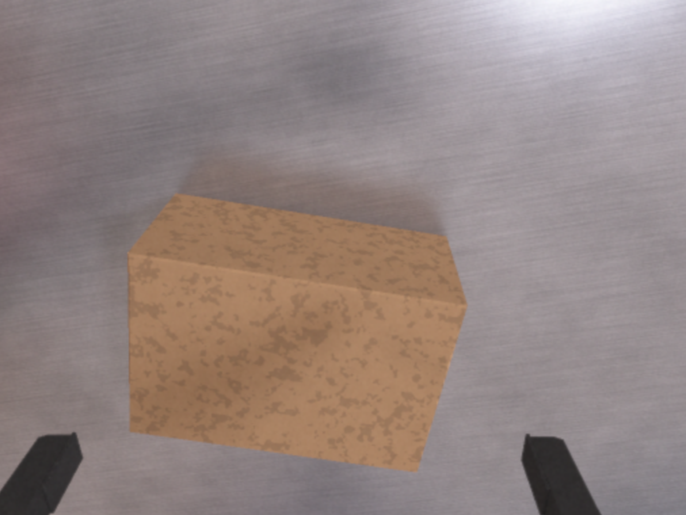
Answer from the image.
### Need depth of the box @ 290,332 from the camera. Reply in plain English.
The camera is separated from the box @ 290,332 by 22 centimeters.

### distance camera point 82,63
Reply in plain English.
The picture puts point 82,63 at a depth of 24 centimeters.

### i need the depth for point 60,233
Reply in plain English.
Point 60,233 lies at roughly 27 centimeters from the camera.

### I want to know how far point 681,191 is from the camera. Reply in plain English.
Looking through the camera, point 681,191 is about 25 centimeters away.

